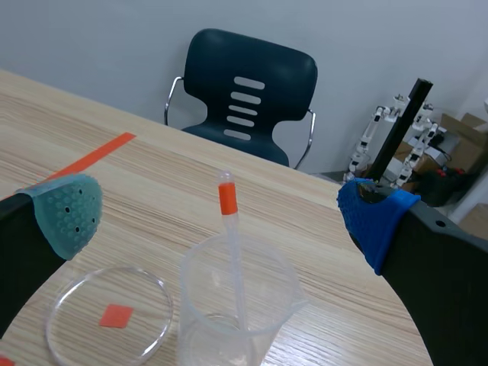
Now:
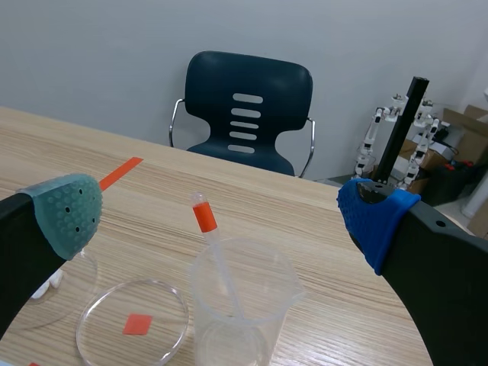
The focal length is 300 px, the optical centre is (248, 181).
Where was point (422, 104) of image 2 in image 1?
[423, 107]
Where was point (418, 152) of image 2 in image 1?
[413, 155]
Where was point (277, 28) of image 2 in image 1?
[286, 13]
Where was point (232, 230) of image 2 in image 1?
hidden
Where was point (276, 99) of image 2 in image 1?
[278, 87]
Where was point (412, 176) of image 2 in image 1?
[405, 178]
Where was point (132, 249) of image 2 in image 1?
[116, 232]
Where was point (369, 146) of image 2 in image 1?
[365, 145]
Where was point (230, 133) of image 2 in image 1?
[227, 118]
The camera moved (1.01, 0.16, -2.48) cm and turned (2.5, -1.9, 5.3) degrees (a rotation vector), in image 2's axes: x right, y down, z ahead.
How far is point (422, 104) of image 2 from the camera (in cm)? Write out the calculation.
In image 1: (423, 107)
Lens distortion: small
Corrected for the turn = (423, 107) rotated by (-2.5, 1.9, -5.3) degrees = (427, 103)
Disparity in x = 427 - 422 = 5 px, too small to triangulate
Depth ≈ 148.7 cm
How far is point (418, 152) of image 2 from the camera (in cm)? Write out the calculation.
In image 1: (413, 155)
Lens distortion: small
Corrected for the turn = (413, 155) rotated by (-2.5, 1.9, -5.3) degrees = (423, 152)
Disparity in x = 423 - 418 = 5 px, too small to triangulate
Depth ≈ 161.3 cm
